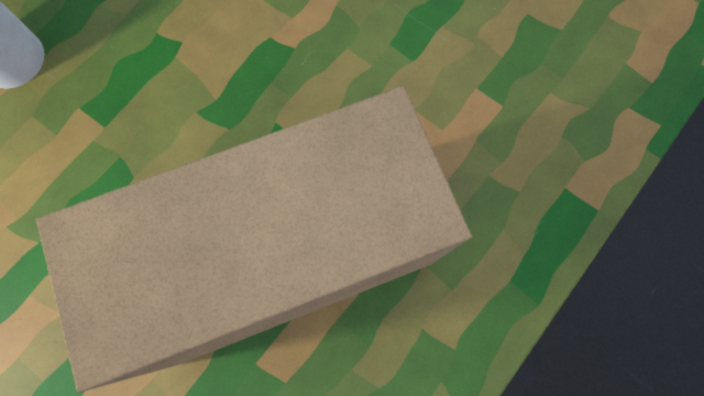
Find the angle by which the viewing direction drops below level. 76°.
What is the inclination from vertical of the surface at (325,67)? 90°.
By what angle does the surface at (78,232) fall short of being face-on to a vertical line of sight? 0°.
